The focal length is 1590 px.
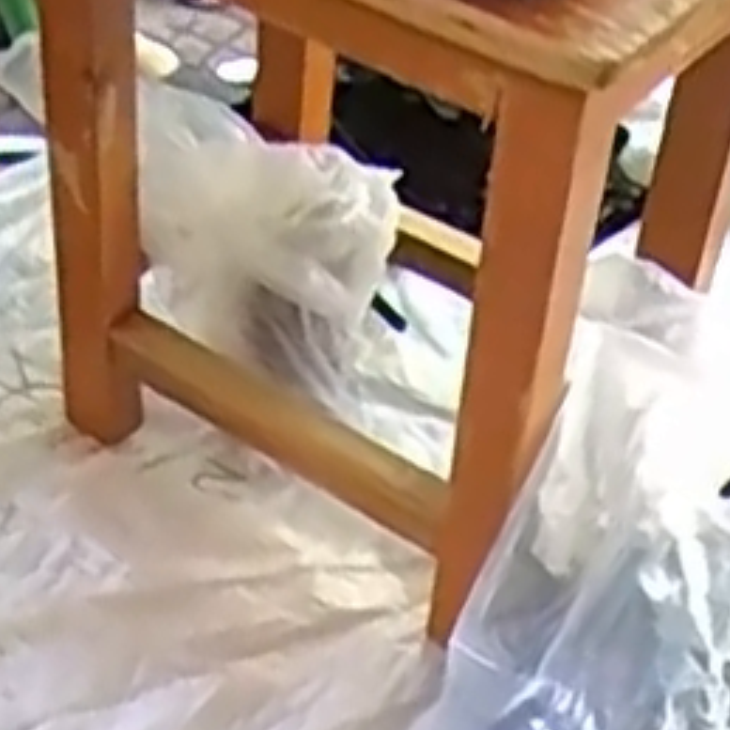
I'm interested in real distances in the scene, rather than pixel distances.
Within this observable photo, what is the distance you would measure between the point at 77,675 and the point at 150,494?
5.13 inches

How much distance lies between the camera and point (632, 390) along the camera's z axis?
783mm

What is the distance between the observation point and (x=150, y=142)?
90.7 cm

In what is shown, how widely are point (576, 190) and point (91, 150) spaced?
11.29 inches

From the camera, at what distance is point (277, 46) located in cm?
98.9

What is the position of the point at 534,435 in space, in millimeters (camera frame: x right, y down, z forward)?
(80, 34, 751)

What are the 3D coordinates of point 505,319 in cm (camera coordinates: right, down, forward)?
(6.4, -2.0, 72.2)

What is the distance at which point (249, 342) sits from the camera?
0.91 m

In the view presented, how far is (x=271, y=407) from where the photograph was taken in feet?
2.87

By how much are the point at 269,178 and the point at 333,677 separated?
0.27 metres

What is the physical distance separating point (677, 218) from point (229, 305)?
25.0cm

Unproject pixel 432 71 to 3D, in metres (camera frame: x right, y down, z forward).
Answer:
(0.028, -0.121, 0.667)

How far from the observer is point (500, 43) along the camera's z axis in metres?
0.64

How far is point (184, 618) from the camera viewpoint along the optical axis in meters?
0.86

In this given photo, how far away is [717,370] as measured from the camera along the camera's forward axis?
964mm

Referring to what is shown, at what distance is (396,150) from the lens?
1.10 m

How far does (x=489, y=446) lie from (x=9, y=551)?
30.5 centimetres
